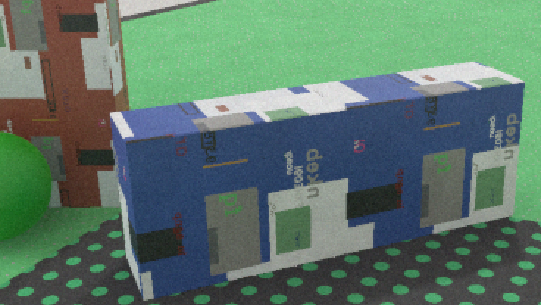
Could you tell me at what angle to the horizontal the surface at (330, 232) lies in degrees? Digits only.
90
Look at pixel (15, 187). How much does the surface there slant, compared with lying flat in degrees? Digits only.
75
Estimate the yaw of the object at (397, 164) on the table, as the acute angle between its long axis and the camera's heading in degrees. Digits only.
70
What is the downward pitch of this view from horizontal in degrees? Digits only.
22
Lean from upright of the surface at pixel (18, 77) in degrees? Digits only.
0
